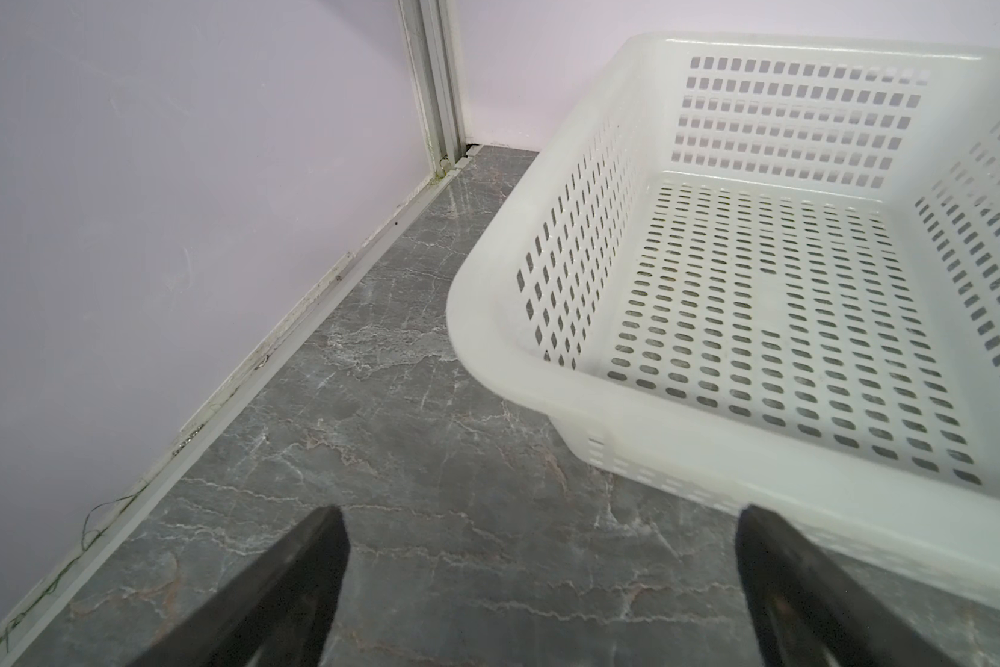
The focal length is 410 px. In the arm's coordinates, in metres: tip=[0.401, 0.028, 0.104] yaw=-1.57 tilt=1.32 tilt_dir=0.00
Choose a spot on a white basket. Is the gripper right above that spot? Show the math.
White basket: pixel (781, 284)
Spot straight below the gripper: (537, 638)
Error right in the picture ≈ 0.165 m
Error up in the picture ≈ 0.170 m
Picture right, in the arm's axes = (cos(yaw), sin(yaw)) = (cos(-1.57), sin(-1.57)) = (0.001, -1.000)
Picture up, in the arm's axes = (-sin(yaw), cos(yaw)) = (1.000, 0.001)
Move = error right × picture right + error up × picture up = 0.165 × (0.001, -1.000) + 0.170 × (1.000, 0.001) = (0.170, -0.165) m
Goal = tip + move = (0.401, 0.028) + (0.170, -0.165) = (0.571, -0.137) m
Distance to move = √(0.170² + (-0.165)²) = 0.237 m
Lined up (within 0.02 m)? 0.237 ≥ 0.02, so no
